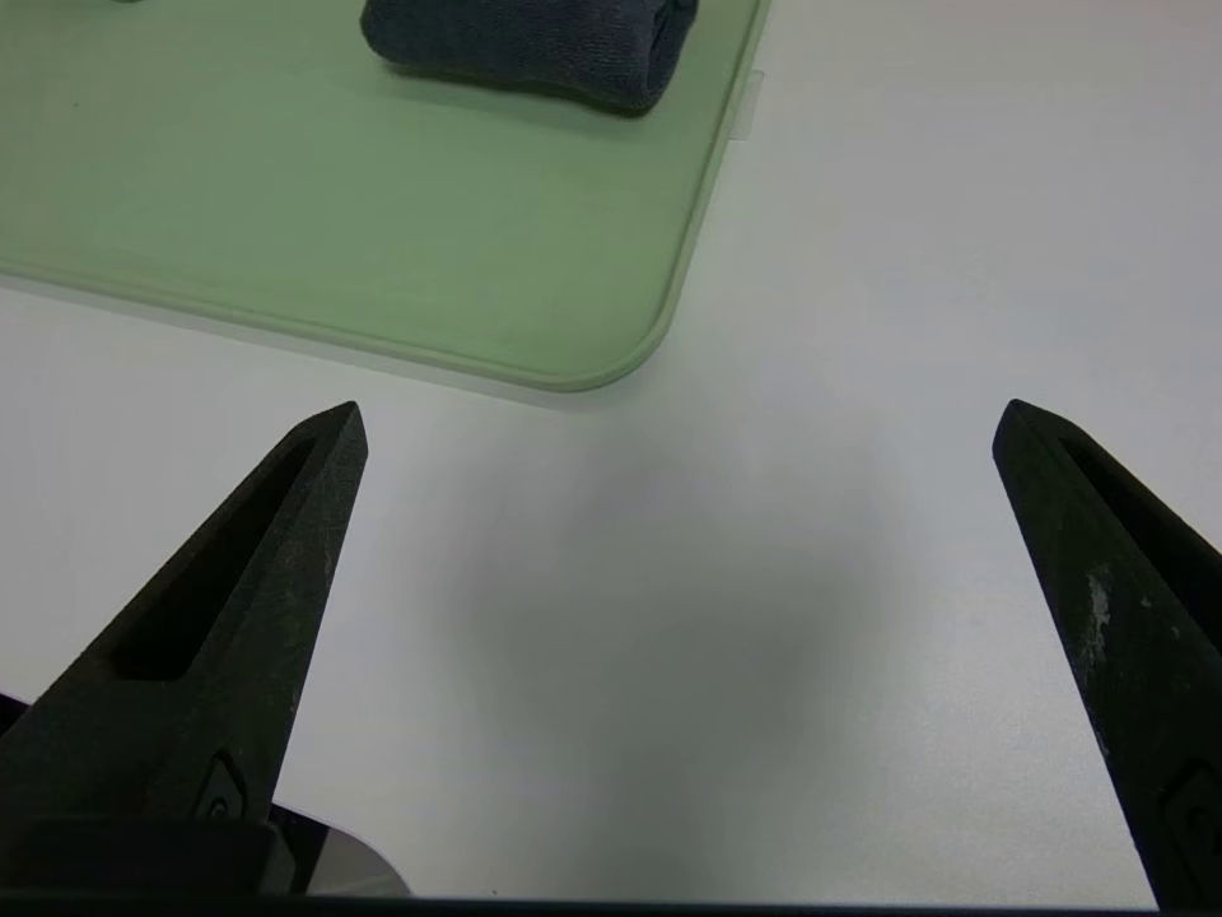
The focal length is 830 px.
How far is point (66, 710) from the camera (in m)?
0.069
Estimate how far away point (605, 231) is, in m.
0.286
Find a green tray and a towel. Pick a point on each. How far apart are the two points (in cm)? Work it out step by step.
Green tray: pixel (177, 154), depth ≈ 33.6 cm
Towel: pixel (584, 46), depth ≈ 27.2 cm
Gap in the image plane ≈ 16.9 cm
Depth gap = 33.6 − 27.2 = 6.4 cm
Straight-line distance = √(gap in the image plane² + depth gap²) = √(16.9² + 6.4²) = 18.1 cm
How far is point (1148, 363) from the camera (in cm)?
23.9
